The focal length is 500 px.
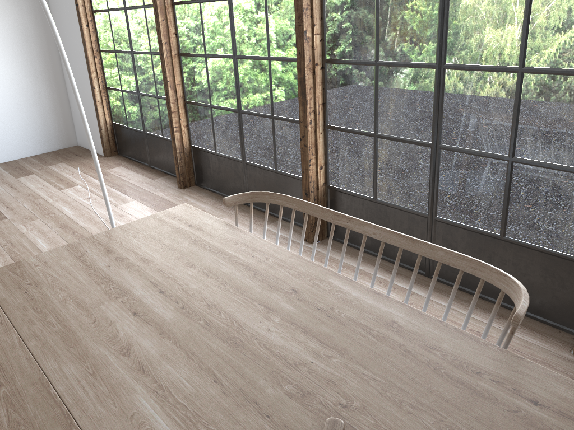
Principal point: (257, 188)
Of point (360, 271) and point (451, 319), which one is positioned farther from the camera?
point (360, 271)

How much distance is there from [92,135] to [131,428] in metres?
5.64

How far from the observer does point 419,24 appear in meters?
2.62

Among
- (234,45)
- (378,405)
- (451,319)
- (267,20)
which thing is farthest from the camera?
(234,45)

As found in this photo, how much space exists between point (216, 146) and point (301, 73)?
148 centimetres

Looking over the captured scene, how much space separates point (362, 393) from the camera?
1.19m

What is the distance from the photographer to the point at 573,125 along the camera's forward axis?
7.17 feet

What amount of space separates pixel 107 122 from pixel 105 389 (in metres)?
5.17

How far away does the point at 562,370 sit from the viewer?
2.23 metres

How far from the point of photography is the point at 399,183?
118 inches

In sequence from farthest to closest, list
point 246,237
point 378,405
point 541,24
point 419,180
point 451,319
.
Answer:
point 419,180 > point 451,319 > point 541,24 > point 246,237 > point 378,405

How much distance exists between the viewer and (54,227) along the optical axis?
4200 mm

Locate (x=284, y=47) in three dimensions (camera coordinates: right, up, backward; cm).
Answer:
(18, 98, -344)

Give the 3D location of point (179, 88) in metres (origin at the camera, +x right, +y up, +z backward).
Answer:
(-0.73, 0.92, -4.58)

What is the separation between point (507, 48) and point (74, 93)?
6.37 feet

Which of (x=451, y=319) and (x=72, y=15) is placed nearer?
(x=451, y=319)

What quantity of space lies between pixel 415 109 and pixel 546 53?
0.72 m

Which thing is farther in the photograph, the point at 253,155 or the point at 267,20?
the point at 253,155

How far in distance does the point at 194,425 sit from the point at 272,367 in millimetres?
258

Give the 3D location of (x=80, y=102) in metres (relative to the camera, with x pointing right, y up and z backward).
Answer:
(-0.72, 0.35, -2.01)

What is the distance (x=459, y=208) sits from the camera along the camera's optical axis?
274cm

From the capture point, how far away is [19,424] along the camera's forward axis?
1181 millimetres

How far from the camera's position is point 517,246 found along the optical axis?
254cm
